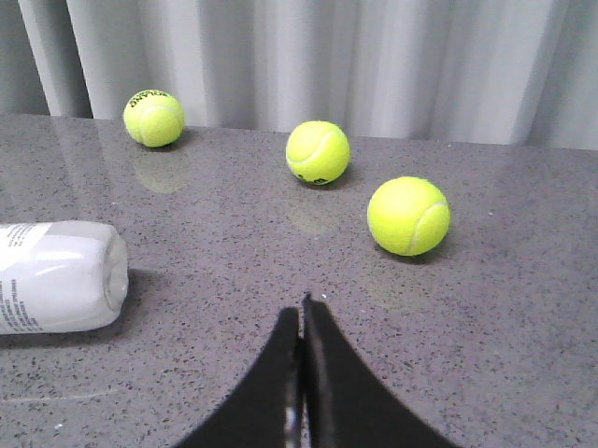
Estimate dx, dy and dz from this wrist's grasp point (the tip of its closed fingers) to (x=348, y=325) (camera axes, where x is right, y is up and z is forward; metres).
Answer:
(0.034, -0.048, 0.212)

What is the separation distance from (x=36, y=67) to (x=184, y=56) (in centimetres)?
23.0

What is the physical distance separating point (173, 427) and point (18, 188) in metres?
0.341

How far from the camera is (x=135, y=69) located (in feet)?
2.033

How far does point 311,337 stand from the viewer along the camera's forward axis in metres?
0.094

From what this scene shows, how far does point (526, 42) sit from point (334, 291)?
0.389m

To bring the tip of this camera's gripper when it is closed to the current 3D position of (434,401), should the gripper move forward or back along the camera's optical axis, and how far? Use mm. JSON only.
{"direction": "forward", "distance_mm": 163}

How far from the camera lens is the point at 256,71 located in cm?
60.1

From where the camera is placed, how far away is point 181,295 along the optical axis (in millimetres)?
351

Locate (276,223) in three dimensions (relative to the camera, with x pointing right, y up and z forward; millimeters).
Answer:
(-19, -10, 433)

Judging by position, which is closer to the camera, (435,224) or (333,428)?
(333,428)

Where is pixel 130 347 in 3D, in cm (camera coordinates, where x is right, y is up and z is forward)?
(-11.1, -9.0, 30.9)

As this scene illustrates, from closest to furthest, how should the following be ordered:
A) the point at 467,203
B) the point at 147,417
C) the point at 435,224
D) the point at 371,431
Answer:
1. the point at 371,431
2. the point at 147,417
3. the point at 435,224
4. the point at 467,203

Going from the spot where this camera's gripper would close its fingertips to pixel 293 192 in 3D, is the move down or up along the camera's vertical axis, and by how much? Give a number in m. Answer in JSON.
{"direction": "up", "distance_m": 0.053}

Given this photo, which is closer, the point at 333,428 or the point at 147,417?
the point at 333,428

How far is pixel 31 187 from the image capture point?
482 millimetres

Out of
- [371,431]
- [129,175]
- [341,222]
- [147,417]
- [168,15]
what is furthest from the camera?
[168,15]

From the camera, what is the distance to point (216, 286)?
0.360 meters

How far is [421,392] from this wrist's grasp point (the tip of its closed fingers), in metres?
0.200

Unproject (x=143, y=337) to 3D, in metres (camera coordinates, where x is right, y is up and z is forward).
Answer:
(-0.105, -0.085, 0.317)

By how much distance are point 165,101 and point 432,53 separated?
0.322m

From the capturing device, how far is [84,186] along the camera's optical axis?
486mm

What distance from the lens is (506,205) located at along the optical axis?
0.465 m

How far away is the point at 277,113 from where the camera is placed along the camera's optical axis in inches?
24.43

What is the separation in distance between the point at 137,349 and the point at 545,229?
36.8 cm

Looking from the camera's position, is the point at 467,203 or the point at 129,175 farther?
the point at 129,175

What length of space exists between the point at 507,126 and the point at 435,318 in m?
0.356
